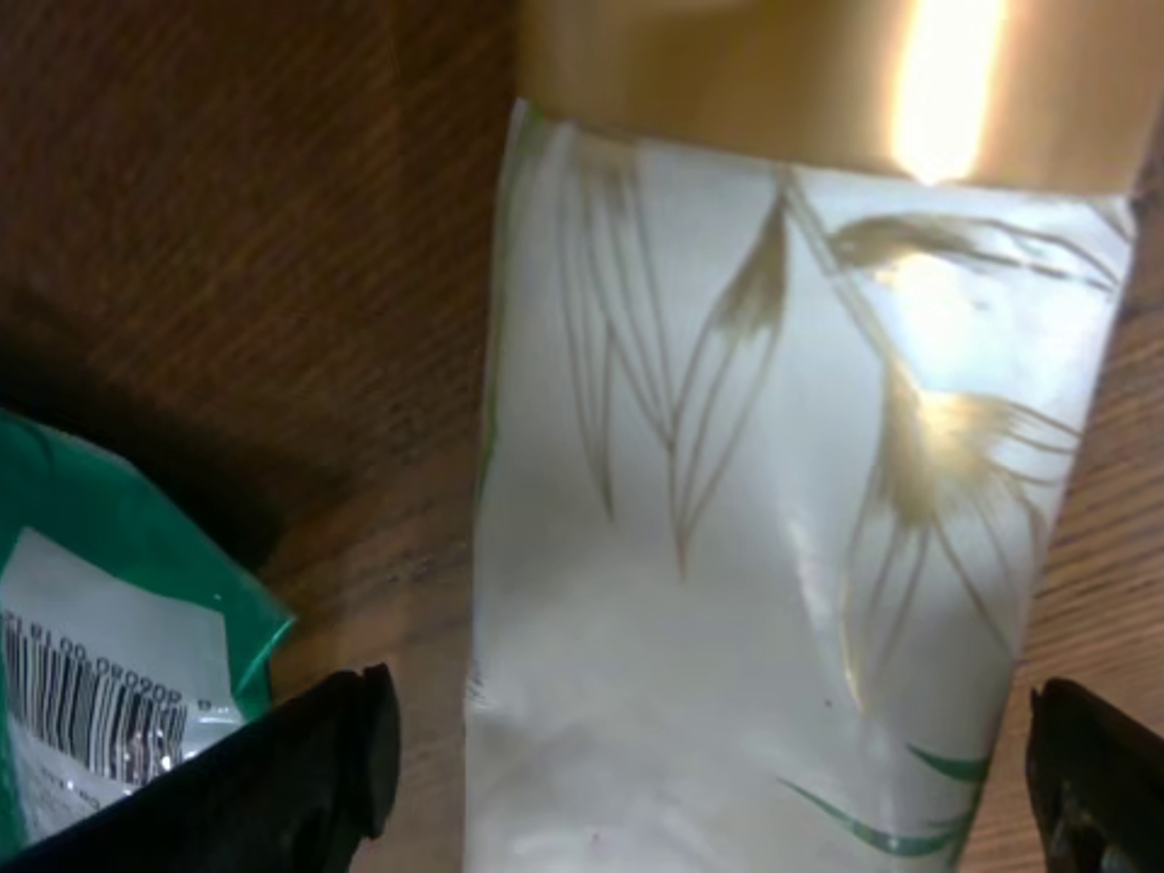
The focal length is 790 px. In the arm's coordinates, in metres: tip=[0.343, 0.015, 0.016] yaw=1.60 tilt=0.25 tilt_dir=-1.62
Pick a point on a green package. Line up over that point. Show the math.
Green package: pixel (103, 629)
Where the gripper would land: (689, 722)
Error right in the image ≈ -0.107 m
Error up in the image ≈ -0.015 m (measured parallel to the ground, though from here the point appears above the landing spot)
Image right, in the arm's axes = (cos(yaw), sin(yaw)) = (cos(1.60), sin(1.60)) = (-0.029, 1.000)
Image up, in the arm's axes = (-sin(yaw), cos(yaw)) = (-1.000, -0.029)
Move = error right × image right + error up × image up = -0.107 × (-0.029, 1.000) + (-0.015) × (-1.000, -0.029) = (0.018, -0.107) m
Goal = tip + move = (0.343, 0.015) + (0.018, -0.107) = (0.361, -0.092) m
Distance to move = √(0.018² + (-0.107)²) = 0.109 m
Lined up to begin with (within 0.02 m)? 0.109 ≥ 0.02, so no
